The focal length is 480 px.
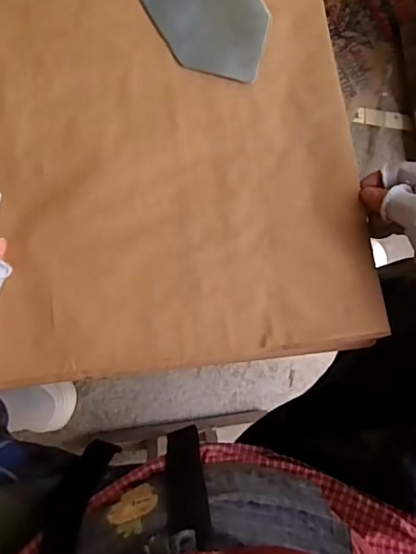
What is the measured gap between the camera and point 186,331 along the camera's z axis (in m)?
0.408

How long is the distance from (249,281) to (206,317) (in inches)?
1.88

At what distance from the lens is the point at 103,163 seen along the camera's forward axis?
1.373ft

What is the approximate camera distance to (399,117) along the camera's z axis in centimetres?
94.2

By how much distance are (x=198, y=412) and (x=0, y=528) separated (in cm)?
48.7

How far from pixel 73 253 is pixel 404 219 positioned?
0.906 feet

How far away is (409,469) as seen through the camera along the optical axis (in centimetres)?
42.7

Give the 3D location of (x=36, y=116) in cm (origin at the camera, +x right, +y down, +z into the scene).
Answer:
(-15.4, -14.7, 41.5)

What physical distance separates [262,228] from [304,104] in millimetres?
122

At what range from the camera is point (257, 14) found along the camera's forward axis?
1.387ft

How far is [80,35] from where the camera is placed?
0.418m

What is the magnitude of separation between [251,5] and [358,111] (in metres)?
0.582

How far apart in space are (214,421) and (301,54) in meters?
0.637

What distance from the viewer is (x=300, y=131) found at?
424 millimetres

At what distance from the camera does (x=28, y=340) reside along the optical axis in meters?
0.397

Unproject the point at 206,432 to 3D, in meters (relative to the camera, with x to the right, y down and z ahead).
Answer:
(-0.003, 0.257, 0.842)

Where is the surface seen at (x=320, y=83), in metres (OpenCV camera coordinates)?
(0.103, -0.182, 0.427)

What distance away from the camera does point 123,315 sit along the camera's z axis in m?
0.404
